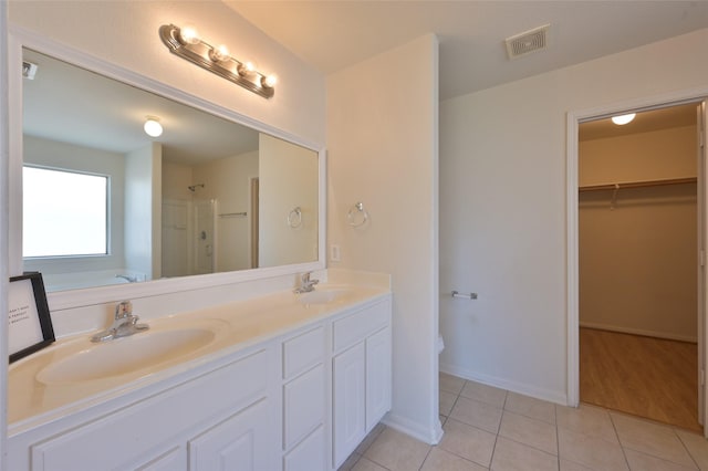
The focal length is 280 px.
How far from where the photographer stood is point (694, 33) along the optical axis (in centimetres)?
167

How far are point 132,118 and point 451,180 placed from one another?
7.35 feet

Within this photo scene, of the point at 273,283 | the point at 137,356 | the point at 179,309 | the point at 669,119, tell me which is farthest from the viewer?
the point at 669,119

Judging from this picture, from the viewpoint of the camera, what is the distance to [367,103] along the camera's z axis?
195 centimetres

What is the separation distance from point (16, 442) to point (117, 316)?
57 centimetres

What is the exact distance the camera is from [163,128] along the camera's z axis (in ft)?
4.35

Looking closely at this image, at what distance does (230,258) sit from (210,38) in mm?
1151

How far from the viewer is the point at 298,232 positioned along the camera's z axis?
6.63 ft

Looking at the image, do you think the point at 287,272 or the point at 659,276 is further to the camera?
the point at 659,276

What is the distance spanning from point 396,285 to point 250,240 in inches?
38.3

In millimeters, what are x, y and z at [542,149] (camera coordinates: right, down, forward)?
(1437, -653, 2113)

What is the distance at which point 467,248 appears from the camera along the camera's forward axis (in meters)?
2.41

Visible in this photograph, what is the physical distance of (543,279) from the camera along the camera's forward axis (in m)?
2.11

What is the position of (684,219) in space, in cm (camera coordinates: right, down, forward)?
(373, -18, 313)

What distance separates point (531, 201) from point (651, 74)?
3.33 ft

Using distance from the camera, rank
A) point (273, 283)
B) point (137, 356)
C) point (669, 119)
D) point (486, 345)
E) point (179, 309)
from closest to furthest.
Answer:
point (137, 356) < point (179, 309) < point (273, 283) < point (486, 345) < point (669, 119)

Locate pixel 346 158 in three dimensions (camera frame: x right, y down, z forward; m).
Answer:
(-0.05, -0.57, 2.05)

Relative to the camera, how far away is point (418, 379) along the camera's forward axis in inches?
69.0

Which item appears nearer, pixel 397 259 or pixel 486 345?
pixel 397 259

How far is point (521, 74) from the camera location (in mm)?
2123

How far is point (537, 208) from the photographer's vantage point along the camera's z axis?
2.13 meters

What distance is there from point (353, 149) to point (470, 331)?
71.2 inches
